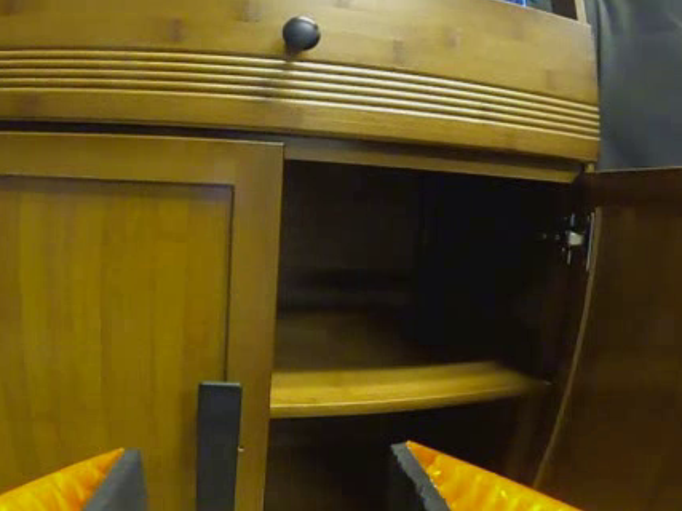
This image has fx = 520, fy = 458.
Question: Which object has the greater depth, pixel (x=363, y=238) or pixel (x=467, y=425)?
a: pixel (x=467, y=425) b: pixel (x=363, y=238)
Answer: b: pixel (x=363, y=238)

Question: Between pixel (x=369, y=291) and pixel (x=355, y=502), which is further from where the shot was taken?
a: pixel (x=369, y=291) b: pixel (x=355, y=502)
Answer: a: pixel (x=369, y=291)

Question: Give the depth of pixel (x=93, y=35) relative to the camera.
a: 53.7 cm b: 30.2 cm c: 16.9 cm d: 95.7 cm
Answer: b: 30.2 cm

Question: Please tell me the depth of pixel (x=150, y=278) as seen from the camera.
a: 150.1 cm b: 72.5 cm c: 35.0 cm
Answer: c: 35.0 cm

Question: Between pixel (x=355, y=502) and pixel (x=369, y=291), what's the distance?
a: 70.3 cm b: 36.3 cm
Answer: b: 36.3 cm

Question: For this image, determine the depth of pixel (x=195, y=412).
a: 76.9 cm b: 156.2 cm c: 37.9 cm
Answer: c: 37.9 cm

